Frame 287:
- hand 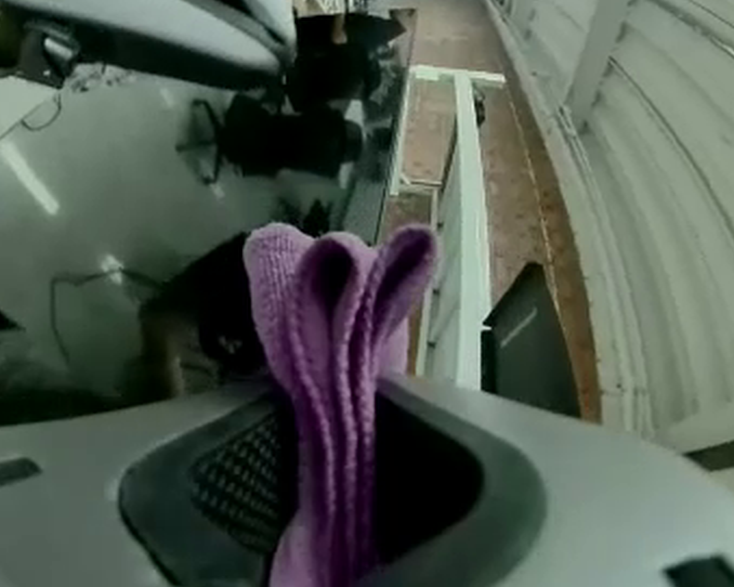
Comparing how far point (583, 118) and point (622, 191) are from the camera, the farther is point (583, 118).
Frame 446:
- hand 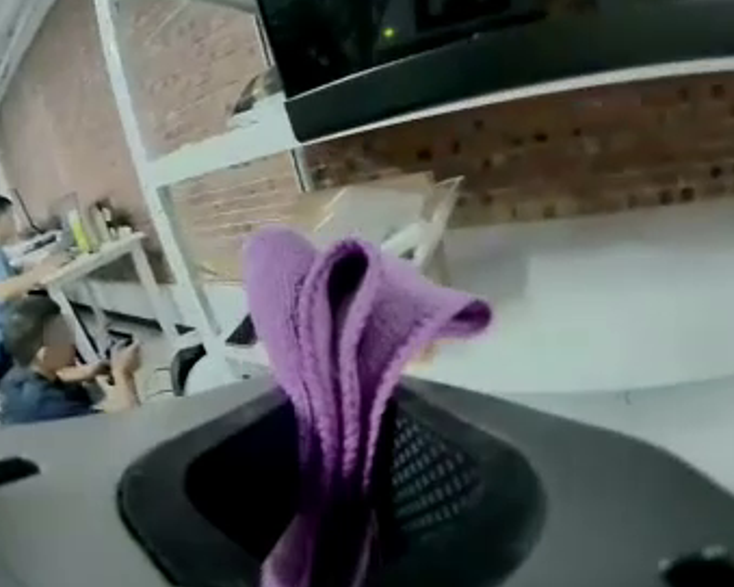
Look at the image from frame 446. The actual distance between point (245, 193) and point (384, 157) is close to 0.7 m.
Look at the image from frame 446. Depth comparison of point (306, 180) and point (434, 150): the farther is point (306, 180).
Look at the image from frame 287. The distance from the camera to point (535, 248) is 1.4 m.
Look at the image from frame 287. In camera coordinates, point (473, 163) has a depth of 0.7 m.
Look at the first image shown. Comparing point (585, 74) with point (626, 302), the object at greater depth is point (585, 74).
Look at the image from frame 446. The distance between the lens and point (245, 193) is 1.3 m.
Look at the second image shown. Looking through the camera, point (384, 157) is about 1.0 m away.
